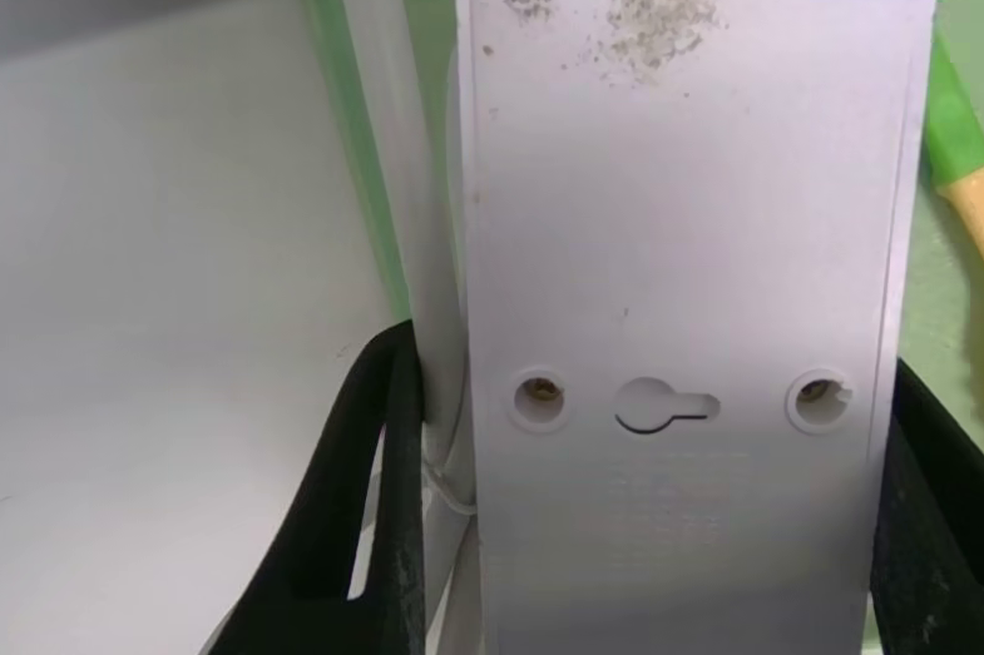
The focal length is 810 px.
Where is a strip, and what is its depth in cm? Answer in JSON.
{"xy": [676, 236], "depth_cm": 9.8}
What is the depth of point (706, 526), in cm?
10.6
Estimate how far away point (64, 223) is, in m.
0.243
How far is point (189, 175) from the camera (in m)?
0.238
